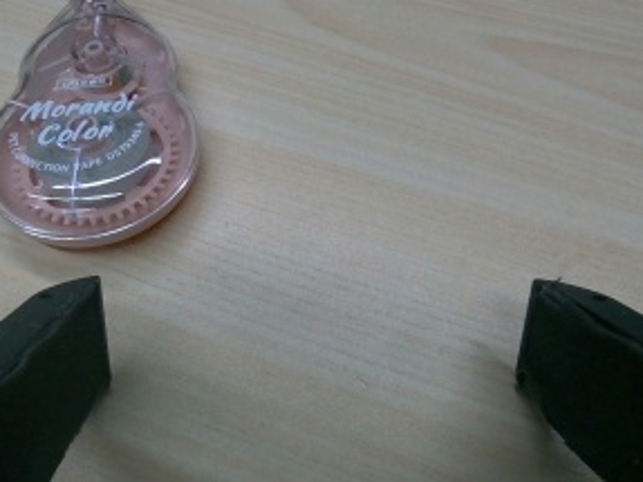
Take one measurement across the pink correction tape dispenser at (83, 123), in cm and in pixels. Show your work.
True span ≈ 4.8 cm
Edge pixels: (16, 89), (189, 178)
Apparent span = √((189 − 16)² + (178 − 89)²) = 195 px
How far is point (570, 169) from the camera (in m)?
0.13
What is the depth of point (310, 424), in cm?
9.7
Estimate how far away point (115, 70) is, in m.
0.12
